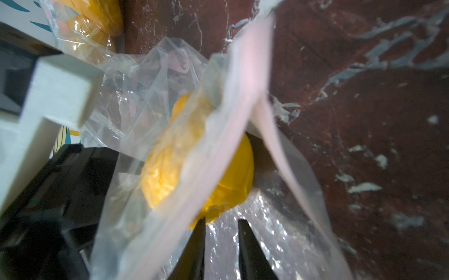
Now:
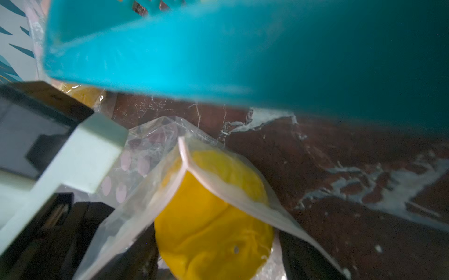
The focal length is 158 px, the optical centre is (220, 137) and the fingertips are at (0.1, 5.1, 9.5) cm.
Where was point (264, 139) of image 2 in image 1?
[275, 29]
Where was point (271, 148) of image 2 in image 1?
[284, 37]
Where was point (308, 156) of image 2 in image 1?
[334, 29]
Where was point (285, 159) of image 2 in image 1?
[303, 44]
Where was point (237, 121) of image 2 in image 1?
[241, 19]
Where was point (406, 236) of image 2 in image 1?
out of view
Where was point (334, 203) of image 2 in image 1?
[368, 79]
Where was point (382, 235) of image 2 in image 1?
[442, 99]
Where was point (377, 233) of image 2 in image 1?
[434, 100]
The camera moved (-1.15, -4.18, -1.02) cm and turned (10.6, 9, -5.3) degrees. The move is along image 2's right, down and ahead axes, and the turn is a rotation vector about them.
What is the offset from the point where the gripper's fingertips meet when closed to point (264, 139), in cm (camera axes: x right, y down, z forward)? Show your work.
In image 1: (275, 29)
Lens distortion: small, but non-square pixels can throw off triangulation
Estimated depth ≈ 12.1 cm
Right of the camera = (x - centre x) × depth / focal length = (264 - 220) × 12.1 / 158 = 3.4 cm
Down from the camera = (y - centre y) × depth / focal length = (139 - 137) × 12.1 / 158 = 0.2 cm
From the fingertips = (right, down, depth) - fingertips = (3.4, 0.2, 12.1) - (0.1, 5.1, 9.5) = (3.3, -4.9, 2.6) cm
If I closed now, would that point be between the fingertips? no
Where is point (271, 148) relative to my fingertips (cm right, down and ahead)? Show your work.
In image 1: (284, 37)
Lens distortion: small, but non-square pixels can throw off triangulation
Estimated depth ≈ 11.8 cm
Right of the camera = (x - centre x) × depth / focal length = (271 - 220) × 11.8 / 158 = 3.8 cm
Down from the camera = (y - centre y) × depth / focal length = (148 - 137) × 11.8 / 158 = 0.8 cm
From the fingertips = (right, down, depth) - fingertips = (3.8, 0.8, 11.8) - (0.1, 5.1, 9.5) = (3.7, -4.3, 2.3) cm
If I closed now, would that point be between the fingertips? no
